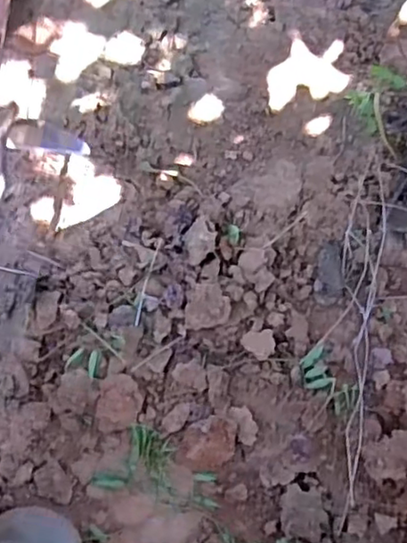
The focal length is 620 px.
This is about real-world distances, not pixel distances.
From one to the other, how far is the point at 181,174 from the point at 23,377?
9.18 inches

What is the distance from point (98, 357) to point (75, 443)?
0.248 ft

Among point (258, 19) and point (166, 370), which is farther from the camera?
point (258, 19)

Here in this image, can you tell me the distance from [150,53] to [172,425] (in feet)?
1.215

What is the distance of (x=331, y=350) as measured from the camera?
1.792 ft

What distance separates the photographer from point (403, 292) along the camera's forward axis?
1.842ft

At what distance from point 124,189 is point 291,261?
172mm

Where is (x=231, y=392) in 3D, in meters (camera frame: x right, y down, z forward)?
(0.025, 0.105, 0.541)

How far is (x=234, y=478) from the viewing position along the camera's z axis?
0.533m

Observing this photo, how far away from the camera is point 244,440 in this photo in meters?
0.526

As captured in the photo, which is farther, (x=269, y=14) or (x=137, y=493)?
(x=269, y=14)

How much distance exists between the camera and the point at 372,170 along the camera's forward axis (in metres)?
0.563

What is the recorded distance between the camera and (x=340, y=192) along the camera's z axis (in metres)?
0.576

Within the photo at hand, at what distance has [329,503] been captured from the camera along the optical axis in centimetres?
51.5

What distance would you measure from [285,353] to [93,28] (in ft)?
1.284

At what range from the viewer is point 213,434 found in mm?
524

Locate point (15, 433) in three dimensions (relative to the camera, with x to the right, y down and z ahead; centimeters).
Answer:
(-16.0, 13.8, 53.7)

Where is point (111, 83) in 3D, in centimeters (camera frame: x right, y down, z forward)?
(-9.2, -18.8, 63.0)

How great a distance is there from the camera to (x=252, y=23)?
637 millimetres

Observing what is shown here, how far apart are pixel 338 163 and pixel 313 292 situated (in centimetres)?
12.7

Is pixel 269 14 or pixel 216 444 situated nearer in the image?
pixel 216 444
